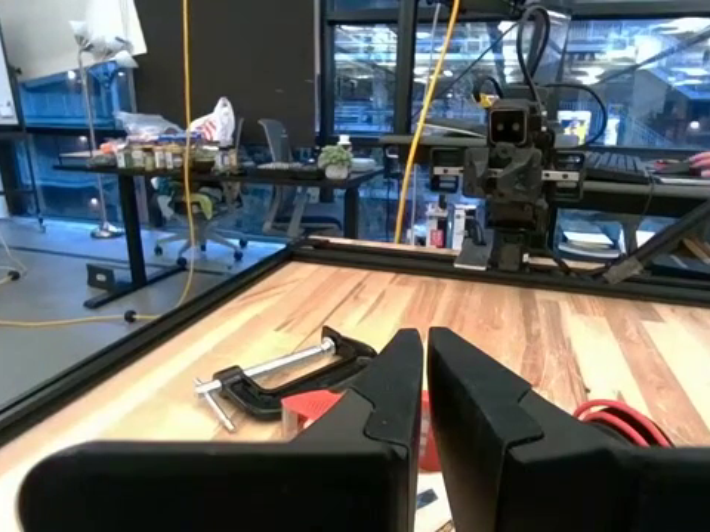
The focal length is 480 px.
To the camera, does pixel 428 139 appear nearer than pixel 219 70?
Yes

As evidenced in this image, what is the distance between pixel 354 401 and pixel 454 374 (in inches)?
0.77

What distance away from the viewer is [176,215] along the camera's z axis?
3.65m

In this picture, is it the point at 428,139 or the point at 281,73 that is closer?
the point at 428,139

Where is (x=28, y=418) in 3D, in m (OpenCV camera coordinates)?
(-0.262, 0.123, 0.391)

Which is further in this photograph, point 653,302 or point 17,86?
point 17,86

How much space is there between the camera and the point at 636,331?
22.89 inches

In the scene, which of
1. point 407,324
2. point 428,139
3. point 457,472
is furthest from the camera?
point 428,139

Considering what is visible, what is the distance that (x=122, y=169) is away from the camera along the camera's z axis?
7.922 feet

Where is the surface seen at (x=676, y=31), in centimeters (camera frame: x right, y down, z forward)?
(217.9, -158.8, 314.0)

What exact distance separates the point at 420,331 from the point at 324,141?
10.798ft

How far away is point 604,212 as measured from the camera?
3.351ft

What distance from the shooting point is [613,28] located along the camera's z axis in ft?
10.75

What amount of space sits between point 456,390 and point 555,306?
640mm

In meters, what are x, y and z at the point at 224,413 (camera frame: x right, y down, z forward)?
(-0.110, 0.124, 0.405)

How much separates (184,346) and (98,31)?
441.0cm

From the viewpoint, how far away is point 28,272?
11.006 ft

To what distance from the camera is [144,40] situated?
3957mm

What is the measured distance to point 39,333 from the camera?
2.48m

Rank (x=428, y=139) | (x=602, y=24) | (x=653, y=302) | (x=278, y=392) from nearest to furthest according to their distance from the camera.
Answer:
1. (x=278, y=392)
2. (x=653, y=302)
3. (x=428, y=139)
4. (x=602, y=24)

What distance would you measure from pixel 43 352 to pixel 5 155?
3340mm

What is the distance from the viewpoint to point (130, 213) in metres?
2.96

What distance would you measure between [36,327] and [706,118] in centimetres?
432.6
